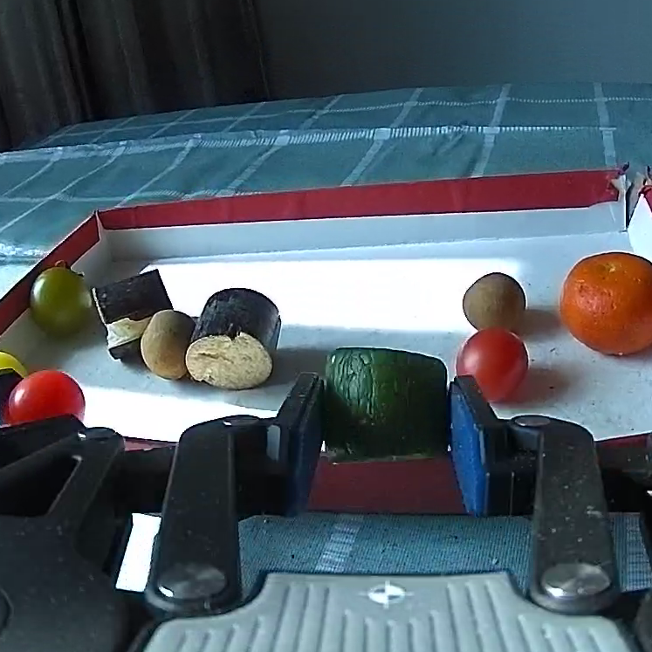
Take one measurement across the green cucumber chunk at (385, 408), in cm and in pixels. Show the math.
Real size: about 2.3 cm
Edges: (385, 348), (385, 458)
Size in pixels = 458 - 348 = 110 px
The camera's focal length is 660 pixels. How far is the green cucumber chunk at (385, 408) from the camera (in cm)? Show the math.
Depth = focal length * real size / size in pixels = 660 * 2.3 / 110 = 13.8 cm
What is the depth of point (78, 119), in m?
1.02
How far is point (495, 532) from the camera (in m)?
0.18
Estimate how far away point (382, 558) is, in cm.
17.9
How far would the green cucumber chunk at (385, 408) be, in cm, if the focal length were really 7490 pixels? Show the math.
Depth = focal length * real size / size in pixels = 7490 * 2.3 / 110 = 156.6 cm
